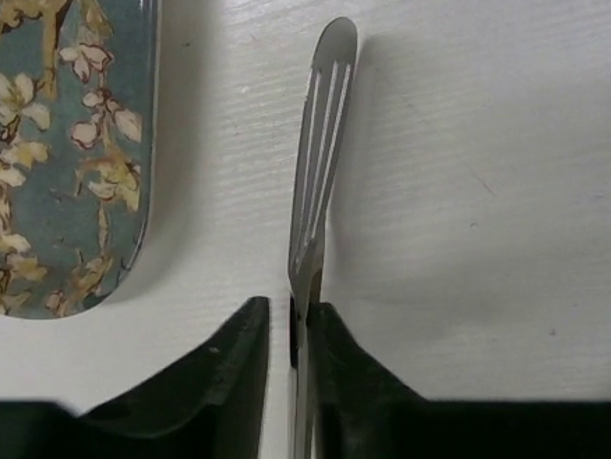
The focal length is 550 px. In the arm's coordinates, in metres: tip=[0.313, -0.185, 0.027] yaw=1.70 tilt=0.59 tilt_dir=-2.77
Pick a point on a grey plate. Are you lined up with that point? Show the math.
Grey plate: pixel (11, 13)
Spot straight below the gripper: (295, 296)
Gap right in the picture ~ -0.077 m
Gap up in the picture ~ 0.078 m
Picture right, in the arm's axes = (cos(yaw), sin(yaw)) = (cos(1.70), sin(1.70)) = (-0.129, 0.992)
Picture up, in the arm's axes = (-sin(yaw), cos(yaw)) = (-0.992, -0.129)
Move = gap right * picture right + gap up * picture up = -0.077 * (-0.129, 0.992) + 0.078 * (-0.992, -0.129) = (-0.067, -0.086) m
New position = tip + move = (0.313, -0.185) + (-0.067, -0.086) = (0.246, -0.271) m
Length of the move = sqrt((-0.067)**2 + (-0.086)**2) = 0.109 m
Lined up (within 0.02 m)? 0.109 >= 0.02, so no
